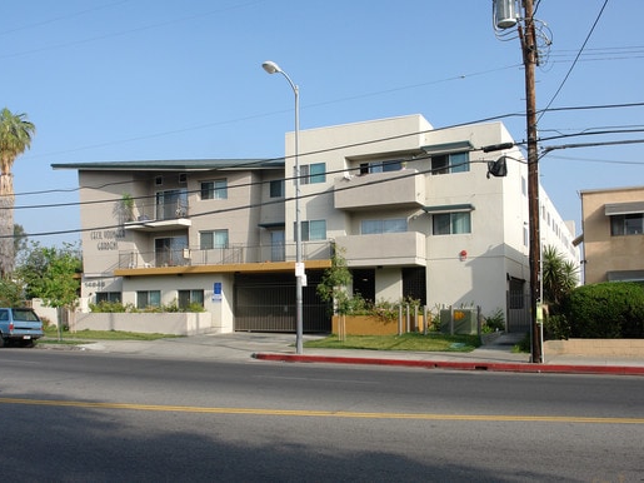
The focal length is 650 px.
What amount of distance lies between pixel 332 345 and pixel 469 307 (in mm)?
8086

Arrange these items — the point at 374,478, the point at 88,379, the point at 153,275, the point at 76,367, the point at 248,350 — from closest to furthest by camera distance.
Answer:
the point at 374,478
the point at 88,379
the point at 76,367
the point at 248,350
the point at 153,275

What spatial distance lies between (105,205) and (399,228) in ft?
60.7

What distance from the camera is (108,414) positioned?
10009 millimetres

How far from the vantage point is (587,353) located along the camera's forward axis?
20491 mm

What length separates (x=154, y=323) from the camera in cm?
3353

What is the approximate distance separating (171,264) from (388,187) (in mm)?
13775

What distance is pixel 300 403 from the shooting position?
11.0 m

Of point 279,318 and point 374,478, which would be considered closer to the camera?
point 374,478

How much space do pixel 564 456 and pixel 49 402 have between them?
843 cm

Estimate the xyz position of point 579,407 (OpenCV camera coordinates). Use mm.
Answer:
(4139, 2662, 10434)

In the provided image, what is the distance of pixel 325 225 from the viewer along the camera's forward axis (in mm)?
33157

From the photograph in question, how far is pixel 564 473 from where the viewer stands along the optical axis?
6.38 metres

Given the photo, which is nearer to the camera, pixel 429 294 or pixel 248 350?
pixel 248 350

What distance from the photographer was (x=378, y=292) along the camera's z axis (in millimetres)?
32088

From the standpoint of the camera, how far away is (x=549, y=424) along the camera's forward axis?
8.88 m

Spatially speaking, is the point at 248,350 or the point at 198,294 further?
the point at 198,294

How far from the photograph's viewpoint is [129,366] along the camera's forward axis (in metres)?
18.3

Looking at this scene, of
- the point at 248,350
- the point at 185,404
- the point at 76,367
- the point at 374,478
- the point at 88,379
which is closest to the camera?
the point at 374,478

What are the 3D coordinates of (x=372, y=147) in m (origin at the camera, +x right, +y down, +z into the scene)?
(2.47, -4.67, 32.25)

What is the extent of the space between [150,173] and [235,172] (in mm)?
5925

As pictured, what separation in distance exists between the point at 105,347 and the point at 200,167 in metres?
12.1

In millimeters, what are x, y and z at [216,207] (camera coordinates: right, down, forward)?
(-5909, -1937, 36839)
